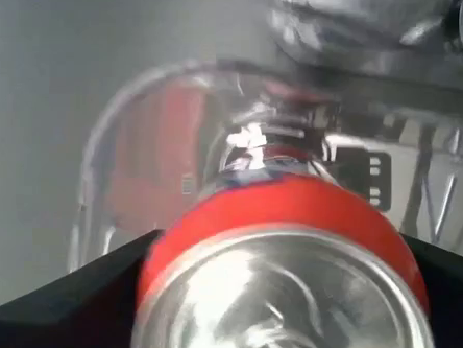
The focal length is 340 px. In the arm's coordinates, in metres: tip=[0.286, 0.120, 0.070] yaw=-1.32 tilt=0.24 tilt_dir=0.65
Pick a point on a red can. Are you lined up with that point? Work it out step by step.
Red can: pixel (279, 276)
Spot straight below the gripper: (283, 243)
Error right in the picture ~ 0.000 m
Error up in the picture ~ 0.008 m (measured parallel to the ground, though from here the point appears below the landing spot)
Picture right, in the arm's axes = (cos(yaw), sin(yaw)) = (cos(-1.32), sin(-1.32)) = (0.248, -0.969)
Picture up, in the arm's axes = (-sin(yaw), cos(yaw)) = (0.969, 0.248)
Move = error right * picture right + error up * picture up = 0.000 * (0.248, -0.969) + 0.008 * (0.969, 0.248) = (0.008, 0.002) m
Goal = tip + move = (0.286, 0.120) + (0.008, 0.002) = (0.294, 0.122) m
Length of the move = sqrt(0.008**2 + 0.002**2) = 0.008 m
Lined up (within 0.02 m)? 0.008 < 0.02, so yes
